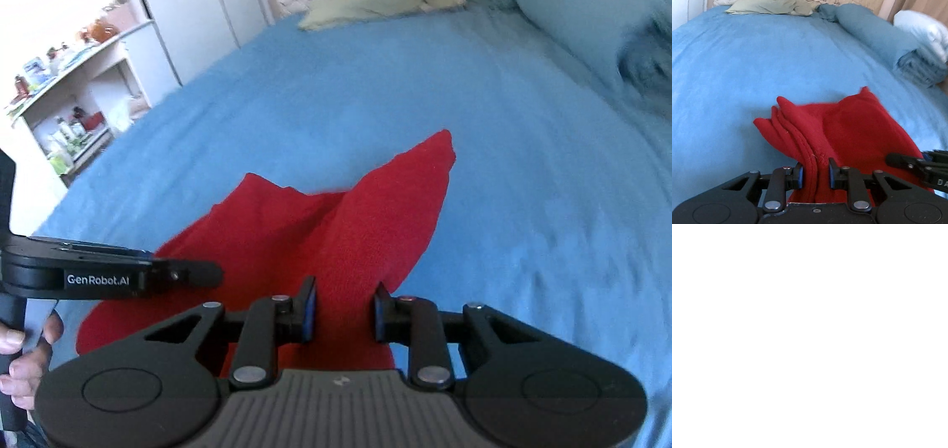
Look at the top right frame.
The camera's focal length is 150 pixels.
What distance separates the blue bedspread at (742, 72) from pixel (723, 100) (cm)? approximately 10.3 cm
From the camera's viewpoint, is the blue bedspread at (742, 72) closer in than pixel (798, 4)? yep
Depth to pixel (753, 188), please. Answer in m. approximately 0.075 m
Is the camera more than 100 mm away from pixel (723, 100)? yep
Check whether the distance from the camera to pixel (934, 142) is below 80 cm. yep
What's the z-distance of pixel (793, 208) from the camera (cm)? approximately 5.7 cm
